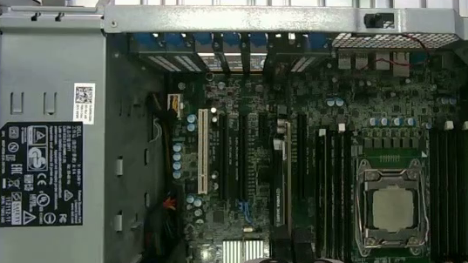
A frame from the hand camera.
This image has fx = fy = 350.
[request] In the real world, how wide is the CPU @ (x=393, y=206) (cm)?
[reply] 4.4 centimeters
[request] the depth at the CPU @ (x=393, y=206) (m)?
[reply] 0.360 meters
